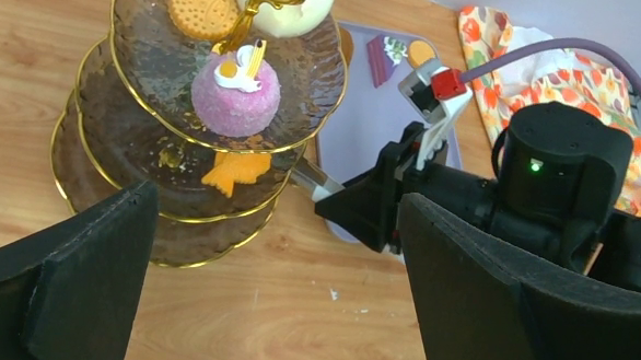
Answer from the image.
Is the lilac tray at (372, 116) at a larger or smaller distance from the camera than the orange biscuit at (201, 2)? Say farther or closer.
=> Farther.
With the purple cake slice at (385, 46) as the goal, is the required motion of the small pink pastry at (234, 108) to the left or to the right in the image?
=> Right.
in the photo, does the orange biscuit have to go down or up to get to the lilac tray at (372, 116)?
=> Down.
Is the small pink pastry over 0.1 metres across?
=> No.
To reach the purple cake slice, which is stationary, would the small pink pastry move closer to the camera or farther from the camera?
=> Farther.
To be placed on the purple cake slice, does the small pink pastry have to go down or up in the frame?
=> Up.
